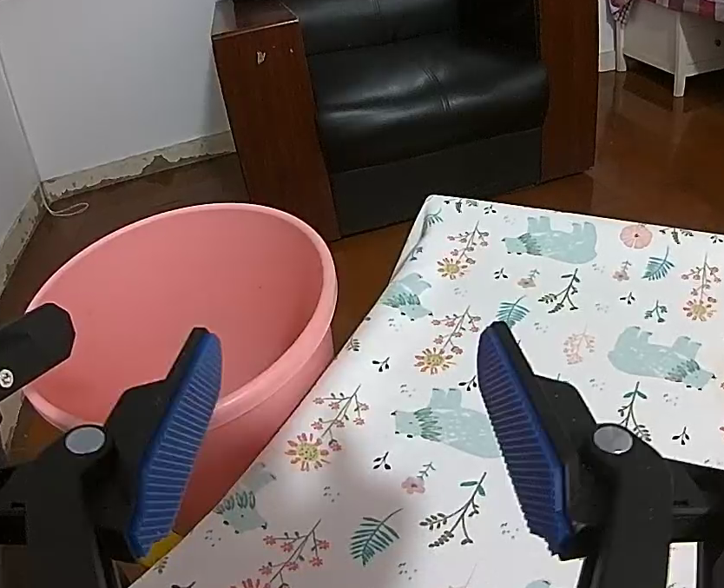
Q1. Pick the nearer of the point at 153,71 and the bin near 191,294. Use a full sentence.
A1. From the camera's viewpoint, the closer of the point at 153,71 and the bin near 191,294 is the bin near 191,294.

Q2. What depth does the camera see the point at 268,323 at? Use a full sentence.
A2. Measured from the camera, the point at 268,323 is 0.46 m away.

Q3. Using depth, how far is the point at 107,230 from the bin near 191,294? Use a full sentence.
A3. The 3D distance between the point at 107,230 and the bin near 191,294 comes to 1.27 m.

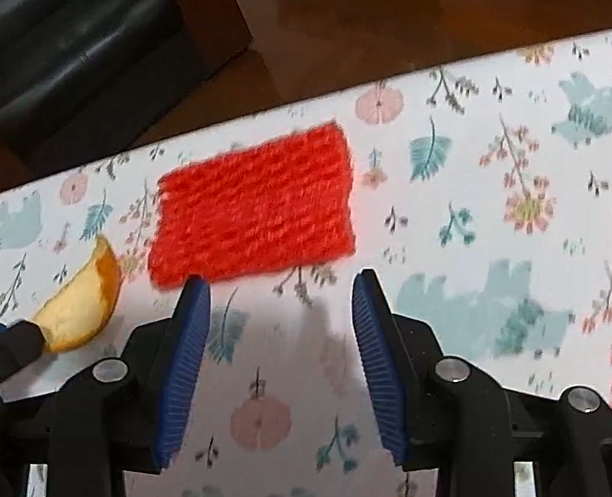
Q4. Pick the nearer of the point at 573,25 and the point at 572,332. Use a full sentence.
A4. From the camera's viewpoint, the closer of the point at 573,25 and the point at 572,332 is the point at 572,332.

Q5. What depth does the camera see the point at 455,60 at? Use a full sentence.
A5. Measured from the camera, the point at 455,60 is 0.98 m away.

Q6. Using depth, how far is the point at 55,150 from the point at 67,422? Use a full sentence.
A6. The 3D distance between the point at 55,150 and the point at 67,422 comes to 1.12 m.

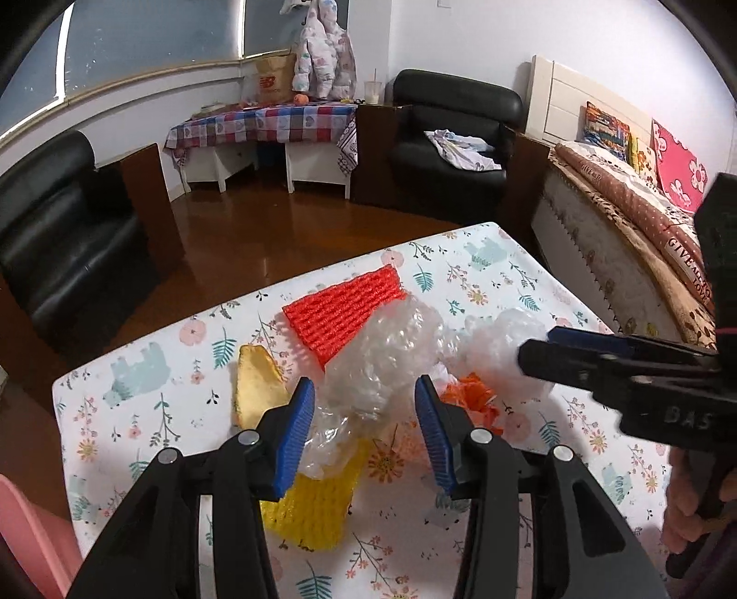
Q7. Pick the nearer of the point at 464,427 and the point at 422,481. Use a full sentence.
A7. From the camera's viewpoint, the closer of the point at 464,427 and the point at 422,481 is the point at 464,427.

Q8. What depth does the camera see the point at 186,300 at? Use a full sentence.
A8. Measured from the camera, the point at 186,300 is 0.92 m away.

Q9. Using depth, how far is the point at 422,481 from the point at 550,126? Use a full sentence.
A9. The 3D distance between the point at 422,481 and the point at 550,126 comes to 1.99 m.

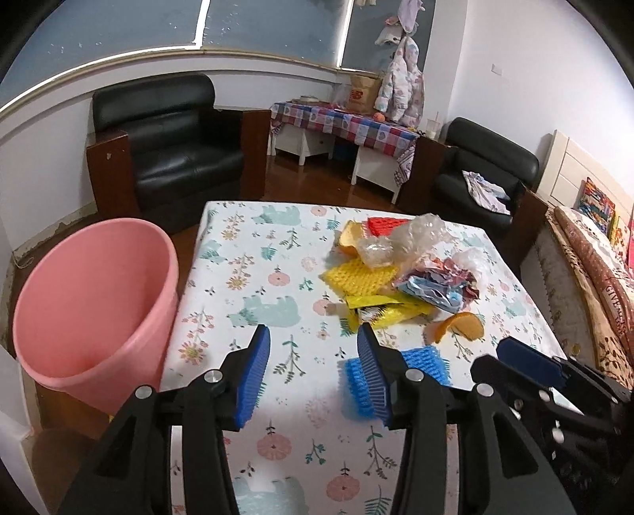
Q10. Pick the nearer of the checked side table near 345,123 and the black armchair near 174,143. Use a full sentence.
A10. From the camera's viewpoint, the closer of the checked side table near 345,123 and the black armchair near 174,143 is the black armchair.

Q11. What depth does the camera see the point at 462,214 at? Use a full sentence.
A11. Measured from the camera, the point at 462,214 is 1.23 m away.

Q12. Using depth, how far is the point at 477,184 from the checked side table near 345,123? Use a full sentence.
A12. The 3D distance between the point at 477,184 and the checked side table near 345,123 comes to 1.00 m.

